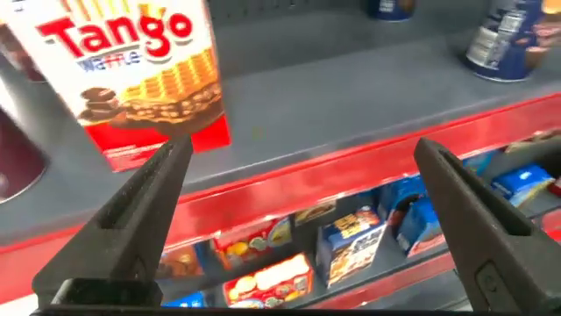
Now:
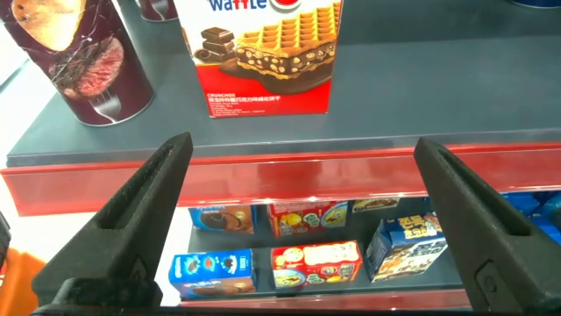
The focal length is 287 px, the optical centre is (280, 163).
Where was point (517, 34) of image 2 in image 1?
[382, 45]
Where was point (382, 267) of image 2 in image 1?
[332, 271]
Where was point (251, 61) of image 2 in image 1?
[140, 113]
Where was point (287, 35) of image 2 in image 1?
[169, 83]
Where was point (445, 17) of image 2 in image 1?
[325, 38]
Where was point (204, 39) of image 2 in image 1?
[86, 100]
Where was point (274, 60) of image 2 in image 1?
[164, 107]
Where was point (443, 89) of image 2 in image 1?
[331, 102]
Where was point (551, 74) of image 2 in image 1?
[411, 74]
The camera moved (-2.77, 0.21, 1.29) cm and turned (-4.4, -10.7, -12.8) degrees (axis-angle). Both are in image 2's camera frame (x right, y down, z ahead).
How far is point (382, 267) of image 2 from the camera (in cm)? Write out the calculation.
In image 1: (332, 271)
Lens distortion: small
Corrected for the turn = (332, 271) rotated by (4.4, 10.7, 12.8) degrees = (363, 266)
Shift in x = 363 - 382 = -19 px
Pixels from centre = 363 - 280 = 83 px
Depth = (focal length · move right - pixels from centre · move ahead) / shift = (287 · (-2.77) - 83 · 1.29) / (-19) = (-794.99 - 107.07) / (-19) = -902.06 / (-19) = 47.5 cm
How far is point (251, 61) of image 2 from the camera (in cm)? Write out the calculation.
In image 1: (140, 113)
Lens distortion: small
Corrected for the turn = (140, 113) rotated by (4.4, 10.7, 12.8) degrees = (215, 71)
Shift in x = 215 - 251 = -36 px
Pixels from centre = 215 - 280 = -65 px
Depth = (focal length · move right - pixels from centre · move ahead) / shift = (287 · (-2.77) - (-65) · 1.29) / (-36) = (-794.99 - (-83.85)) / (-36) = -711.14 / (-36) = 19.8 cm
